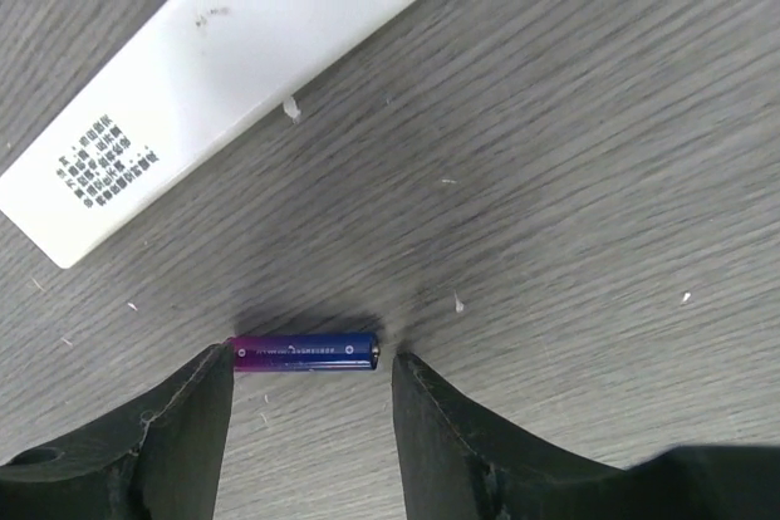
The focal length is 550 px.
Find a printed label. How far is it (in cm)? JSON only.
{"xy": [103, 163], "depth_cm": 13.0}
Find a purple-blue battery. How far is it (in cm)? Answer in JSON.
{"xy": [303, 351], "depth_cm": 14.8}
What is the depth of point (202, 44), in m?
0.110
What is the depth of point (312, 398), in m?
0.168
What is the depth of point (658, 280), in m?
0.120
